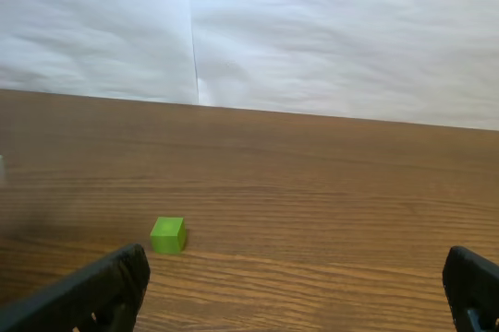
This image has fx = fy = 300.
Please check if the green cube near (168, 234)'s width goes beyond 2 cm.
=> Yes.
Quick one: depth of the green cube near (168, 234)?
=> That's 11.8 in.
